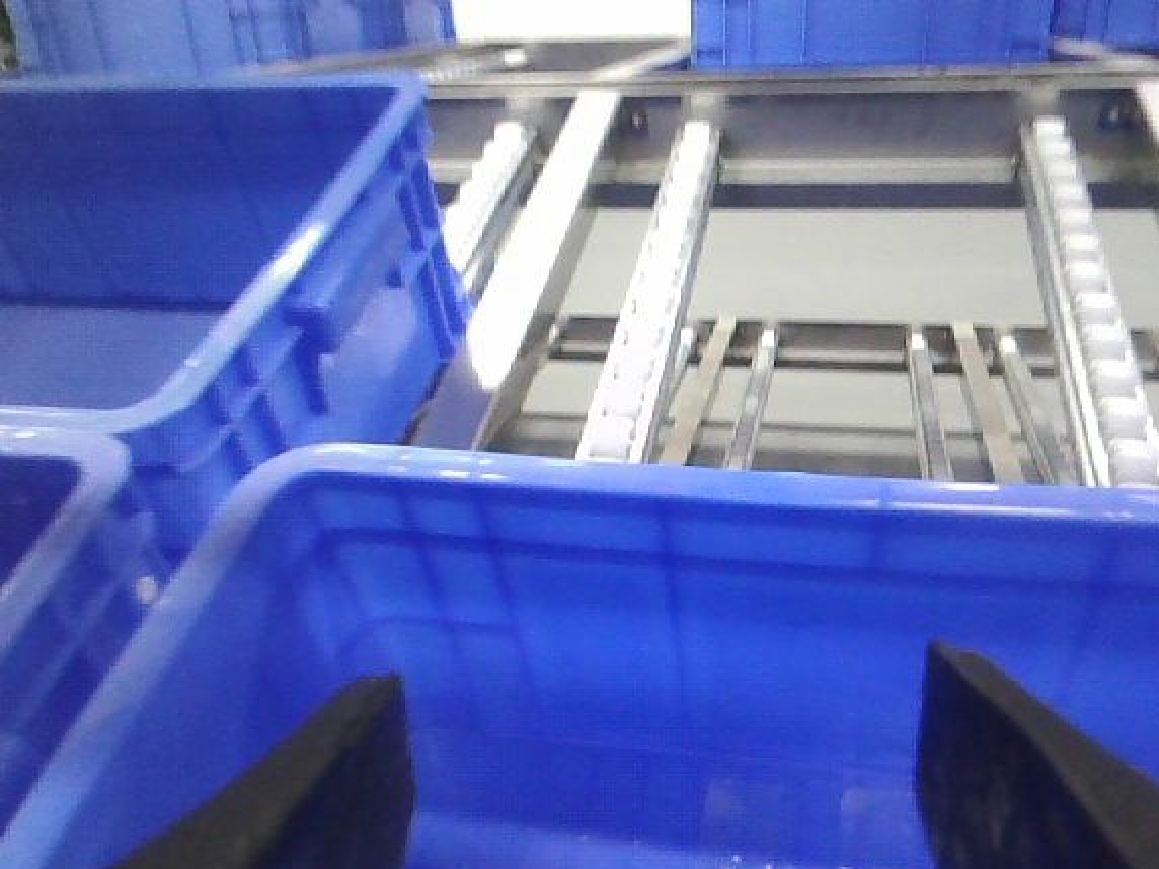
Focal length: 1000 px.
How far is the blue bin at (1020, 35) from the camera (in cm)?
118.9
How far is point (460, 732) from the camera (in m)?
0.449
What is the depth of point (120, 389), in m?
0.657
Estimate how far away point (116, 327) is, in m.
0.719
